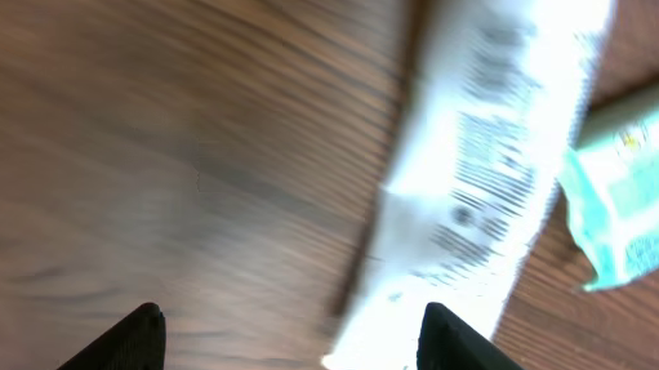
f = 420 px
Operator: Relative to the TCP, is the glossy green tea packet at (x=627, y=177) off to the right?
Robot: yes
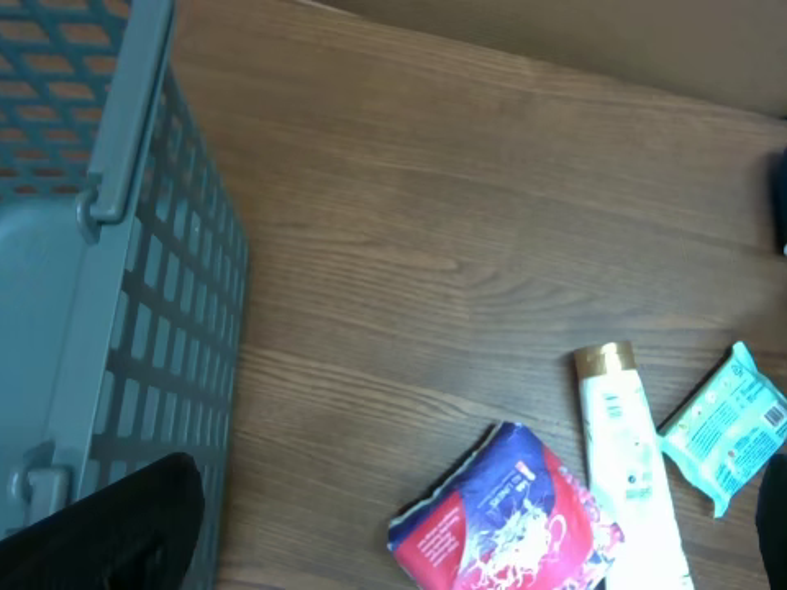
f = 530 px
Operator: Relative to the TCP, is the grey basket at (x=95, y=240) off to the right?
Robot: no
